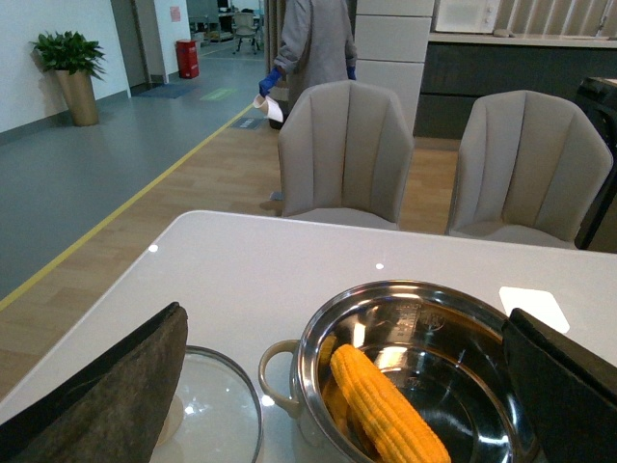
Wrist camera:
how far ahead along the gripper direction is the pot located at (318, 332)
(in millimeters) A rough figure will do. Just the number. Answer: 211
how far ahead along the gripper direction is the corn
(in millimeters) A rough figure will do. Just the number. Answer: 136
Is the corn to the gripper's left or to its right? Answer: right
